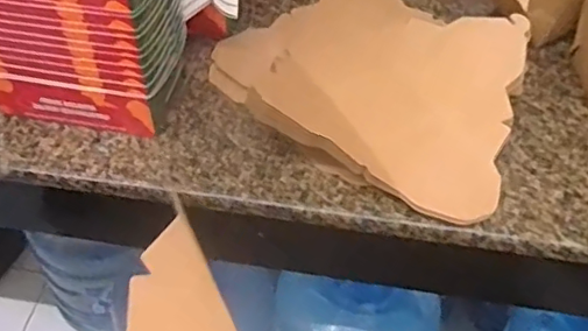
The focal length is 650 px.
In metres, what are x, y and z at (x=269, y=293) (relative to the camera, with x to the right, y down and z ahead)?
(-0.043, 0.218, 1.097)

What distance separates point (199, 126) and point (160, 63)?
0.088 meters

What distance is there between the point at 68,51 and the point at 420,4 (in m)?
0.449

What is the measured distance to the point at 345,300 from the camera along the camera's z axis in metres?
1.032

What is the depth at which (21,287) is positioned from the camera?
4.527 ft

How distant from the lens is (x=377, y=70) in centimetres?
68.6

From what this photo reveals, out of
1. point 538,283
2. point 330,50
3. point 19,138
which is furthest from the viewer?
point 538,283

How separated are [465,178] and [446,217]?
43 millimetres

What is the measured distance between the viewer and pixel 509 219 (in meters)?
0.587

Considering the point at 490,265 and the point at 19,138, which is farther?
the point at 490,265

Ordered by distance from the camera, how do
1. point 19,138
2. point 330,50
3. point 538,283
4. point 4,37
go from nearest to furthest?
point 4,37
point 19,138
point 330,50
point 538,283

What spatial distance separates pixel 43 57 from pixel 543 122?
48.8 centimetres

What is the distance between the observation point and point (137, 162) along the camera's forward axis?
24.30 inches

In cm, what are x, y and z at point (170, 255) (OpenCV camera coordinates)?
(-7.1, 5.2, 36.5)

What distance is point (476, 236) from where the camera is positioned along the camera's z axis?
583 mm

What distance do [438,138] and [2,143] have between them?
1.396 feet

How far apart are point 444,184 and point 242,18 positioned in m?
0.319

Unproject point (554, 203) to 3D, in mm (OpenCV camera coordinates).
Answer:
(232, 35, 604)

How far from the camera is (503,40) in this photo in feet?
2.222

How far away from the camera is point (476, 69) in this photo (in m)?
0.669

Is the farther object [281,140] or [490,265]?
[490,265]

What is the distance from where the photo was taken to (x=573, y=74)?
730mm

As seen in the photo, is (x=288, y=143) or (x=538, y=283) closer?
(x=288, y=143)
